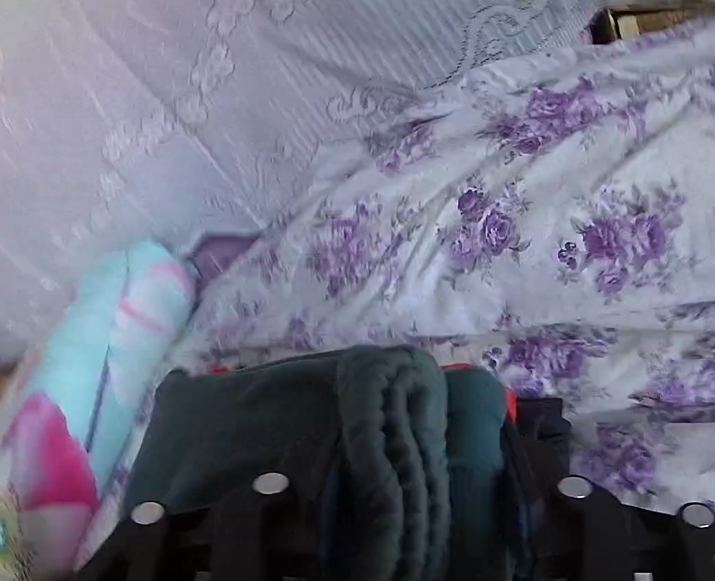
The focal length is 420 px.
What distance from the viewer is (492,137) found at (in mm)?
209

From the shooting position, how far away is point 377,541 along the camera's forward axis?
0.080 metres

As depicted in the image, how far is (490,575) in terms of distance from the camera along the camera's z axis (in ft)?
0.266

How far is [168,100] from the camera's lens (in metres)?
0.340

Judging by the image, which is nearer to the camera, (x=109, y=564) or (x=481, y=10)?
(x=109, y=564)

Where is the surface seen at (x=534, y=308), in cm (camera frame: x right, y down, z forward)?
(8.5, 0.8, 19.0)

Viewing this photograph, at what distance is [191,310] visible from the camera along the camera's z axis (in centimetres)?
47.0

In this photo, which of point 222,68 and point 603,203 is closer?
point 603,203

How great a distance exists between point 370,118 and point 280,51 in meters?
0.087

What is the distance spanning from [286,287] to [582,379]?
22.6cm

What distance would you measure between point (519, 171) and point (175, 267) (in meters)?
0.398

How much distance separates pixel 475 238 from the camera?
212 millimetres

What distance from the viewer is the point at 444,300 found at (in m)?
0.224

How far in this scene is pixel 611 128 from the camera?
0.170 m

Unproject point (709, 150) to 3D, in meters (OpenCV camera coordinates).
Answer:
(0.164, -0.070, 0.140)

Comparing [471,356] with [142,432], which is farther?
[142,432]

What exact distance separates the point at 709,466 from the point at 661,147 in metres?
0.149

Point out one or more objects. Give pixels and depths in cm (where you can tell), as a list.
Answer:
- purple-flowered bedspread (697, 245): 14.2 cm
- rolled layers (396, 417)
